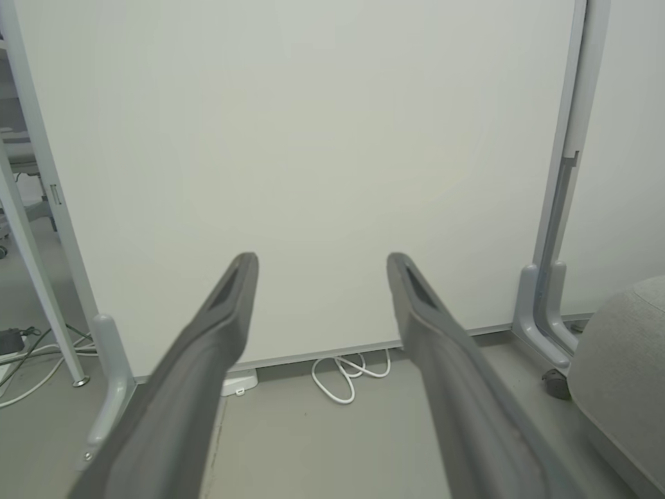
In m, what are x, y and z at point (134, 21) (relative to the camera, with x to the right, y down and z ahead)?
(-0.314, -0.362, 0.508)

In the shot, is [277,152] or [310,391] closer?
[277,152]

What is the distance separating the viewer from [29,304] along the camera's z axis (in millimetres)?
1275

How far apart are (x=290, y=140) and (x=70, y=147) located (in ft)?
1.25

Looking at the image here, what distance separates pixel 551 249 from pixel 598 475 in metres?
0.46

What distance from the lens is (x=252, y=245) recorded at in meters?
0.68

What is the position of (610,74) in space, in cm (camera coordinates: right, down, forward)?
(57.0, -35.8, 65.6)

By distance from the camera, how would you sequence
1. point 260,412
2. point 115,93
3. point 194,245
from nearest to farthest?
point 115,93, point 194,245, point 260,412

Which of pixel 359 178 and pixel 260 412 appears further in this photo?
pixel 260 412

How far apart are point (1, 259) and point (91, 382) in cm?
146.2

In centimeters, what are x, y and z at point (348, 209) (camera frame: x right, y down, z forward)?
(3.2, -8.2, 68.3)

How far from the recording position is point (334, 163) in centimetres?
64.2

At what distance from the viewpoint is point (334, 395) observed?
30.72 inches

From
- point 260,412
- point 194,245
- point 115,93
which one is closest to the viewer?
point 115,93

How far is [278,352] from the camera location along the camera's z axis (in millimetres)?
787

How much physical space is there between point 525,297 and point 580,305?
0.19 meters

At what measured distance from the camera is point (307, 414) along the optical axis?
0.74 metres

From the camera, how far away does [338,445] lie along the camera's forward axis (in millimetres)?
665

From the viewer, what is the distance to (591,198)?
2.504 ft

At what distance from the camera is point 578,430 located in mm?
662

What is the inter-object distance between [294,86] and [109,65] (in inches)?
11.91

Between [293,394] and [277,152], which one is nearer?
[277,152]

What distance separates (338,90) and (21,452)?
3.158ft
